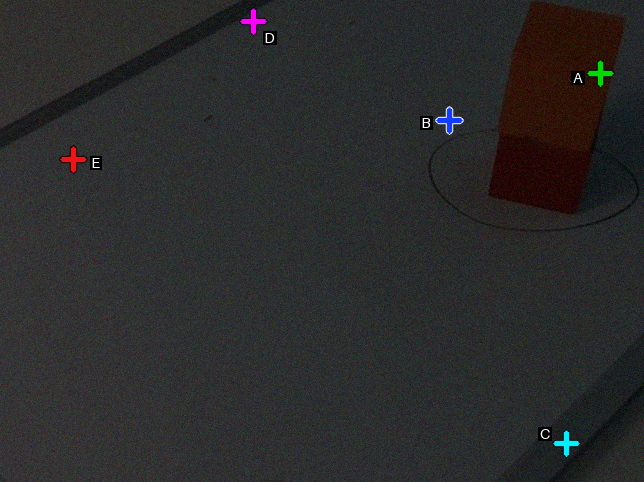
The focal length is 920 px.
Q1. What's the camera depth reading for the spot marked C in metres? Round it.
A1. 0.43

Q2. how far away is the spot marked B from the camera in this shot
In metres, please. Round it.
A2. 0.59

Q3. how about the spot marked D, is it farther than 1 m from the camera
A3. No

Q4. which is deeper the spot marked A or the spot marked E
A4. spot marked E

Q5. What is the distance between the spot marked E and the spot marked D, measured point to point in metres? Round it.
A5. 0.18

